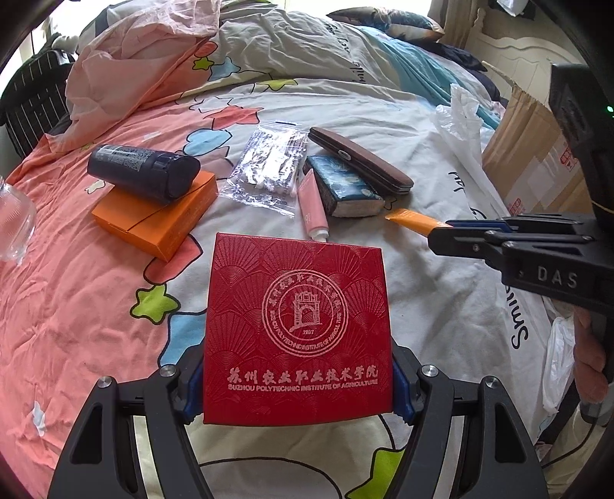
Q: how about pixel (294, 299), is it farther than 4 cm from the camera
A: Yes
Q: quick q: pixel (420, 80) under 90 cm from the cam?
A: Yes
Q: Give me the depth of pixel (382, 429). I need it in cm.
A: 11.1 cm
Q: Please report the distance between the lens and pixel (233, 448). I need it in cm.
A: 9.9 cm
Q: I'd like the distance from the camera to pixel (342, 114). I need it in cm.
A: 28.5 cm
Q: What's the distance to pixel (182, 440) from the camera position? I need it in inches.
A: 1.8 in
